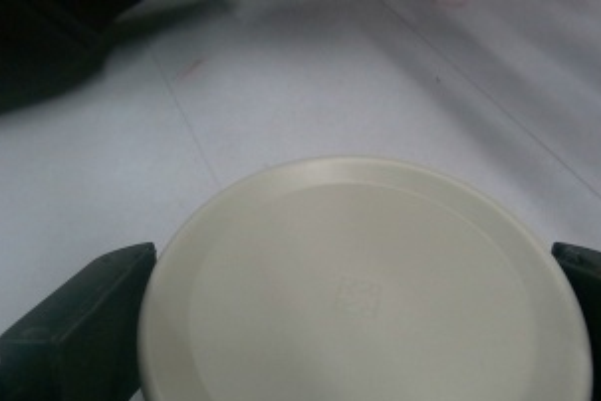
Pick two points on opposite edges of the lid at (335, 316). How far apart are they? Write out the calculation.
True span: about 7.4 cm
Edge pixels: (141, 316), (580, 316)
Apparent span = 580 - 141 = 439 px
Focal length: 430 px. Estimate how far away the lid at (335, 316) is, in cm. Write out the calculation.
Distance = focal length * true span / apparent span = 430 * 7.4 / 439 = 7.2 cm
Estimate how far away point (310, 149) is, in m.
0.134
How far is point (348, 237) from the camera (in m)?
0.082
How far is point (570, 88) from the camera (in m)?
0.138
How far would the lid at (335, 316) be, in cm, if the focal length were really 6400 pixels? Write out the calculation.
Distance = focal length * true span / apparent span = 6400 * 7.4 / 439 = 107.9 cm
